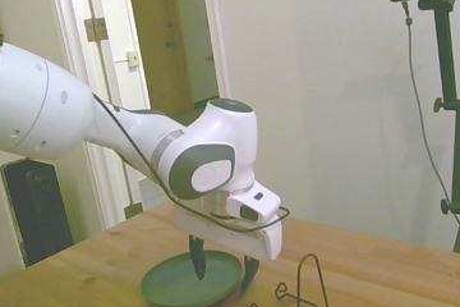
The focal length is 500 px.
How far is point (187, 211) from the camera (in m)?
0.867
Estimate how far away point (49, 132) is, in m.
0.524
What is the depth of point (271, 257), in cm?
81.1
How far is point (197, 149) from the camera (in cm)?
69.7
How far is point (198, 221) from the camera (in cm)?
85.9
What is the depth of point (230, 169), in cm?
73.6
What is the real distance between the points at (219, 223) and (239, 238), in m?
0.043
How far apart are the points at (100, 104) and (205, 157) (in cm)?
16.2
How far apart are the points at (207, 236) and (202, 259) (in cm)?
6.5
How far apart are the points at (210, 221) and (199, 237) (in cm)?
5.0
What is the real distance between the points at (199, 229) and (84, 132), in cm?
35.4
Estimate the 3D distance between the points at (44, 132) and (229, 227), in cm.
39.1
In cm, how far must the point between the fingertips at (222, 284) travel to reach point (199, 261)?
6.0
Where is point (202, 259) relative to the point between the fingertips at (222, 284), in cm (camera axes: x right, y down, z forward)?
-3.6, -4.8, -0.8
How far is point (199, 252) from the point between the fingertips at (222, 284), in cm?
7.5
